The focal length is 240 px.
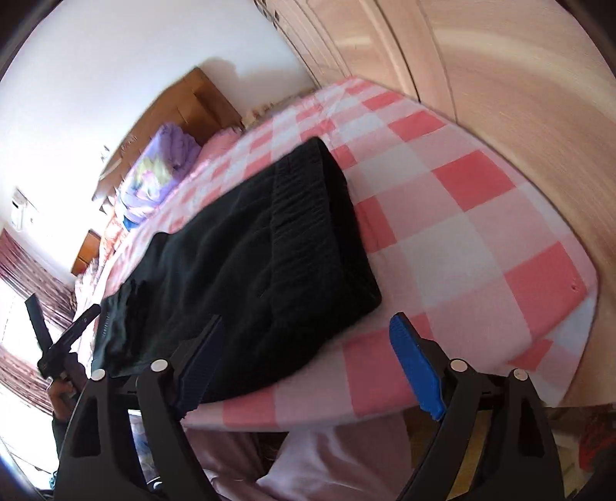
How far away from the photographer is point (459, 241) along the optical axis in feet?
0.449

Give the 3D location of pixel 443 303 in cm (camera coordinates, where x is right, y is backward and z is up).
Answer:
(8.0, -12.4, -2.8)

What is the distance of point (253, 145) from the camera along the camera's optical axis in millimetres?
452

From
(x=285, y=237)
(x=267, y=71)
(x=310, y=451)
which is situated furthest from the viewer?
(x=267, y=71)

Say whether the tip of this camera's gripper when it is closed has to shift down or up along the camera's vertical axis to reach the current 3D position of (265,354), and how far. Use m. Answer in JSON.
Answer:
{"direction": "down", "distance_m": 0.028}

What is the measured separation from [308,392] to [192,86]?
1929 mm

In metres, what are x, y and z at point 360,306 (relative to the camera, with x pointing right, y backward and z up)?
(0.029, -0.130, -0.028)

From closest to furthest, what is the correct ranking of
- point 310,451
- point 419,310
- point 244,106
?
point 419,310, point 310,451, point 244,106

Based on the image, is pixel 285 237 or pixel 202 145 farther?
pixel 202 145

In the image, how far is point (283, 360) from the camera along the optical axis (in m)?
0.144

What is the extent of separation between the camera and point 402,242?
161 millimetres

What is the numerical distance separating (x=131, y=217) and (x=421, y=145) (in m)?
1.749

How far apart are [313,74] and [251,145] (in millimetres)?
1075

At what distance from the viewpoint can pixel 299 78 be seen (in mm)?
1422

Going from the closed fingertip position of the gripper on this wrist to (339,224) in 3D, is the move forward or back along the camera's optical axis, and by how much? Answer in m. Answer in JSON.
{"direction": "forward", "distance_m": 0.021}

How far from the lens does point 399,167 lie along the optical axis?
0.203 m

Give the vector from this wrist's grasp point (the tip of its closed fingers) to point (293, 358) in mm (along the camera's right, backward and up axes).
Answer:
(-12, -15, -30)

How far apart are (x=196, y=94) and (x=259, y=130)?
1.387 metres

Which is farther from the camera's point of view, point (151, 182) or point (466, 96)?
point (151, 182)

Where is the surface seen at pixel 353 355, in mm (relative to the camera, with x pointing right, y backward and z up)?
(27, -136, -62)

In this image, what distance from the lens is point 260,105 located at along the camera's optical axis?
1549 millimetres

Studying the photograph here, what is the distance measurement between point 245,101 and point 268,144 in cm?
153.3

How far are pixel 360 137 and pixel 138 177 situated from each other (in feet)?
4.930

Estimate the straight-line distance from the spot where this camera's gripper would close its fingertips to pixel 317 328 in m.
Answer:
0.007

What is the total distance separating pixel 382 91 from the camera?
311 mm

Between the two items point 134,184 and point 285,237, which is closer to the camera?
point 285,237

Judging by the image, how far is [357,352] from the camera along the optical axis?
136mm
